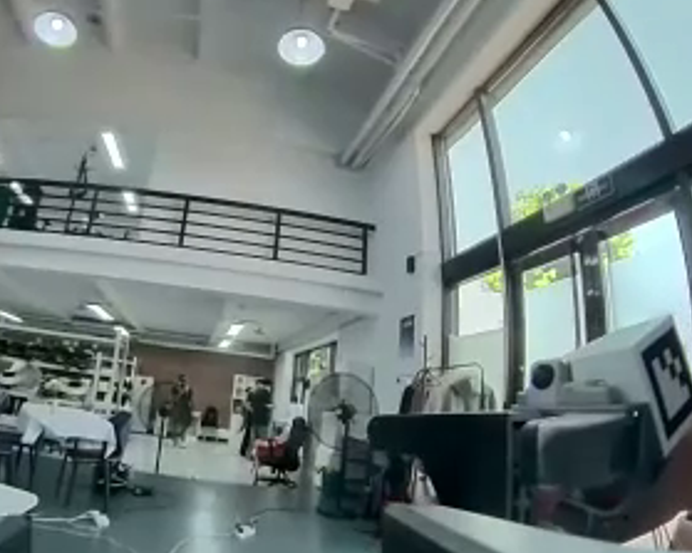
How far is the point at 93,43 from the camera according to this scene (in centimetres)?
476.2

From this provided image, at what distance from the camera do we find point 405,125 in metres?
5.190

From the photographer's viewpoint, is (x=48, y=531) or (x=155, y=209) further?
(x=155, y=209)

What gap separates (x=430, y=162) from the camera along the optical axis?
4.913 meters

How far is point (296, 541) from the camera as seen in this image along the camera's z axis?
2605 mm

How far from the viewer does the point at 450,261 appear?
438.4cm

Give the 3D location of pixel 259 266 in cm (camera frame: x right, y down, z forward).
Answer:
(-108.4, -14.1, 474.1)

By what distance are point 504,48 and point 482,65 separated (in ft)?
1.004

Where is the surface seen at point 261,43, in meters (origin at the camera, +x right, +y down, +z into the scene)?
(-1.006, -3.426, 5.083)

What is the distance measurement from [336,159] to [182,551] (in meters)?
5.543

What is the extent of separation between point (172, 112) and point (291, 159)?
6.403ft

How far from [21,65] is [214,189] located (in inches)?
158.46

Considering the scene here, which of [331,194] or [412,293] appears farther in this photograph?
[331,194]

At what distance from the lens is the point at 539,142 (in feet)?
11.691

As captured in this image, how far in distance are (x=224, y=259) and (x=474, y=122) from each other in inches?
133.93

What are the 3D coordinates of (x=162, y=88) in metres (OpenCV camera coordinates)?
(-2.607, -3.041, 5.119)

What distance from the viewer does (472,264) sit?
4.046 meters

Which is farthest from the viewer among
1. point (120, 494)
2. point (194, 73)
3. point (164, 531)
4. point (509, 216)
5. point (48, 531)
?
point (194, 73)

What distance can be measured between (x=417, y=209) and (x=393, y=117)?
4.249ft

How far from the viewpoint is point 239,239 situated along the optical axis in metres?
5.054

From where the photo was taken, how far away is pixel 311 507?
12.391 ft

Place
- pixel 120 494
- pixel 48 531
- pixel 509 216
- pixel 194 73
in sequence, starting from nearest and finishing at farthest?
pixel 48 531 → pixel 120 494 → pixel 509 216 → pixel 194 73

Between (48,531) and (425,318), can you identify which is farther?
(425,318)
